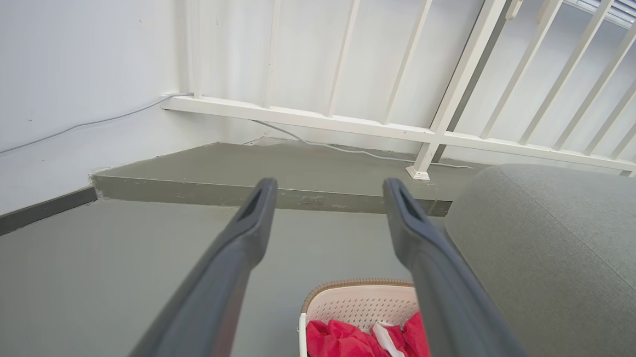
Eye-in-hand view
[INFO] measured depth of the surface at (377,88) (centimetres): 101.6
[INFO] excess range of the surface at (218,175) relative to the surface at (103,65) (centimetres): 20.7
[INFO] distance between the surface at (477,138) and the surface at (39,34) (centimetres): 119.6
[INFO] the surface at (39,34) z-depth (centimetres): 45.6
[INFO] the surface at (347,297) to the surface at (103,65) dist (centimetres): 69.9
